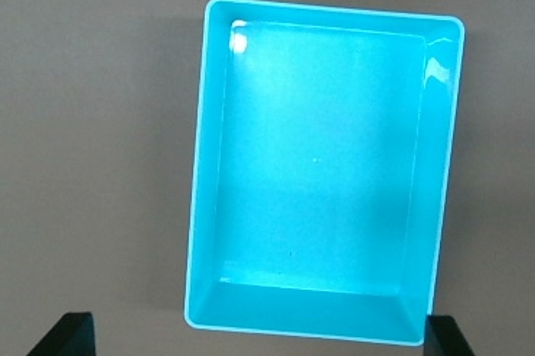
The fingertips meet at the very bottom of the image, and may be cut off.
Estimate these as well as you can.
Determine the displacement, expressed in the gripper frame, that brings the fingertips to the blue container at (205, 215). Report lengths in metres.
left by 0.084, then down by 0.059, then forward by 0.424
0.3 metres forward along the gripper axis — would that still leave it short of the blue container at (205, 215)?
yes
